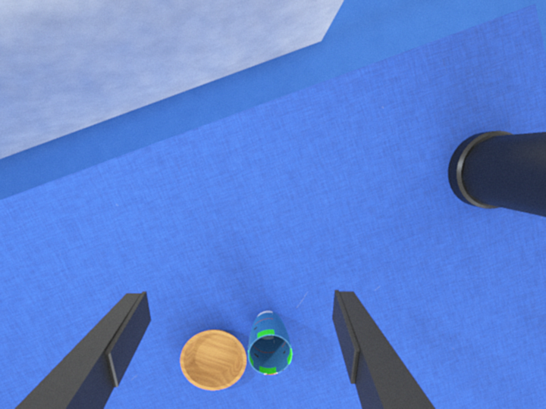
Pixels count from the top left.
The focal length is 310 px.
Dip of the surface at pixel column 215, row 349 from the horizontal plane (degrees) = 0°
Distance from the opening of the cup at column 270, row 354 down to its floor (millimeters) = 61 millimetres
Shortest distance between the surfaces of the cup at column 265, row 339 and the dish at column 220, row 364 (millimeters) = 14 millimetres
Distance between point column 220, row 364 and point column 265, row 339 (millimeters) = 67 millimetres
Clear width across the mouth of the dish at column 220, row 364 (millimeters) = 71 millimetres
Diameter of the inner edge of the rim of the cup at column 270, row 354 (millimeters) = 45 millimetres
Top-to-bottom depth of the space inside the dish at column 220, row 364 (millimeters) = 15 millimetres
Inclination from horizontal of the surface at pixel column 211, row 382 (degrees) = 64°
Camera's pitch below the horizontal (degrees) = 81°
